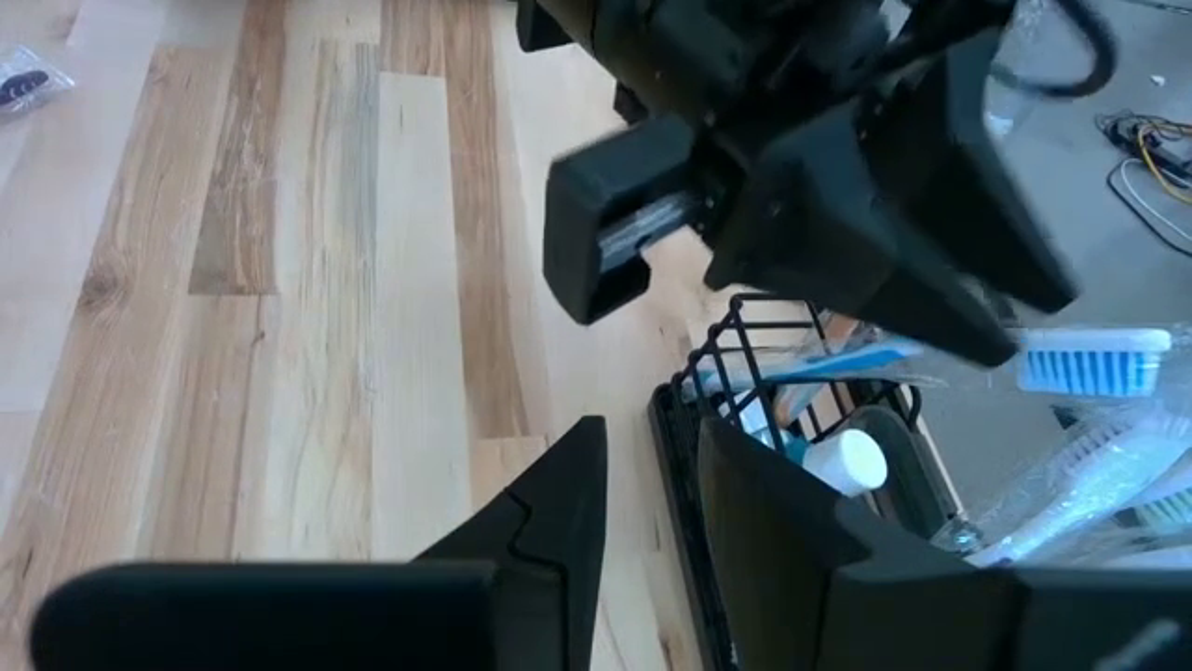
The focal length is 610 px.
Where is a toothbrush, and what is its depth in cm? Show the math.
Position in the image: (1083, 362)
Endpoints: (1095, 330), (1095, 396)
Apparent span = 396 − 330 = 66 px
Actual span ≈ 1.7 cm
Distance = focal length × actual span ÷ apparent span = 610 × 1.7 ÷ 66 = 15.7 cm
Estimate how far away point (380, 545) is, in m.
0.259
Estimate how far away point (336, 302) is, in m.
0.313
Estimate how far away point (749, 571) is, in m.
0.080
